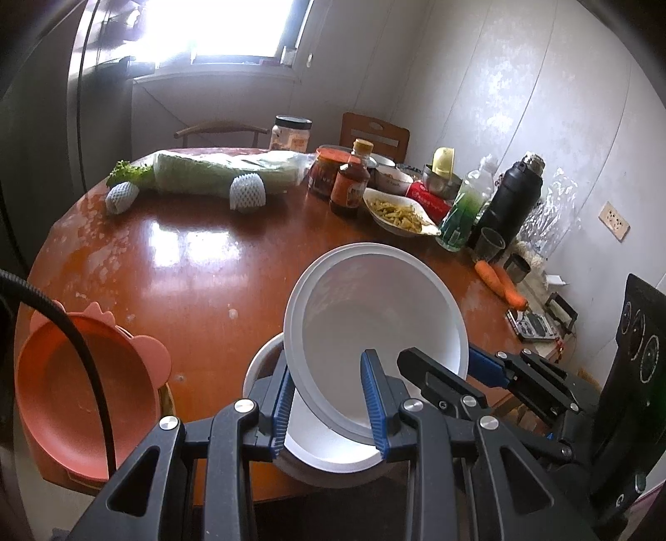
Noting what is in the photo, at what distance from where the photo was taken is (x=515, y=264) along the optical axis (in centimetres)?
49.3

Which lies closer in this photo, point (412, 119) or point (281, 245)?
point (281, 245)

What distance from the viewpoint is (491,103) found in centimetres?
71.1

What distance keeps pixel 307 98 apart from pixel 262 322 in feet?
4.522

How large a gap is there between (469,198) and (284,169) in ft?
1.196

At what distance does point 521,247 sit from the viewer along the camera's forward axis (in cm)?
63.1

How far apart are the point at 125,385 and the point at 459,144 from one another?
1.353 m

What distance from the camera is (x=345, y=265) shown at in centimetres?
14.0

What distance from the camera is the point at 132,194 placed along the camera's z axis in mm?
331

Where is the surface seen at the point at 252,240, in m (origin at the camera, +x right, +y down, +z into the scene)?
(-0.118, -0.076, 0.366)

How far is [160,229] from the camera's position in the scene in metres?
0.331

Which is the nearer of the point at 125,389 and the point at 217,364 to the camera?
the point at 125,389

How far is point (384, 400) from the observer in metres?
0.082

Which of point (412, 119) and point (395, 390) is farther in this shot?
point (412, 119)

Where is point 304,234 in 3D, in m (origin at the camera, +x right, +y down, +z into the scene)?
(-0.043, -0.094, 0.412)

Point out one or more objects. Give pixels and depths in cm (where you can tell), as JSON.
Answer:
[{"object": "black cable", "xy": [83, 354]}, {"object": "green bottle", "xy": [462, 212], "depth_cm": 45.4}, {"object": "white bowl", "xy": [375, 308], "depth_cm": 17.1}, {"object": "wrapped cabbage", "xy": [217, 175], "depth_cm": 37.6}, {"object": "cup", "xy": [491, 246], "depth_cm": 46.2}, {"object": "black flask", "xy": [512, 200], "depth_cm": 43.5}]

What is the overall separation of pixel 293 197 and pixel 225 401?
16.24 inches

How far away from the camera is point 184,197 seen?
40.3 centimetres
